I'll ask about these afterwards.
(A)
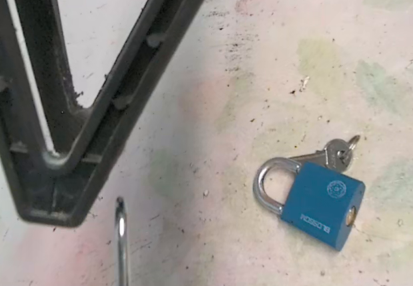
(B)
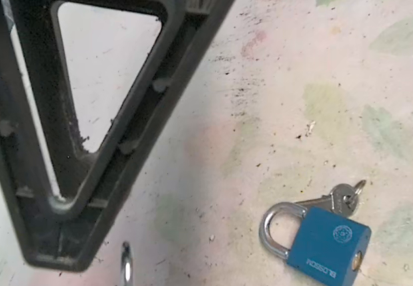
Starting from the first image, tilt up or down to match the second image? Up.
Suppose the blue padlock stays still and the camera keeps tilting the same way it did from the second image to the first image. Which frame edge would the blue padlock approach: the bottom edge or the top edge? The top edge.
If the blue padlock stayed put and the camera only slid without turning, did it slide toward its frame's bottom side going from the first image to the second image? No.
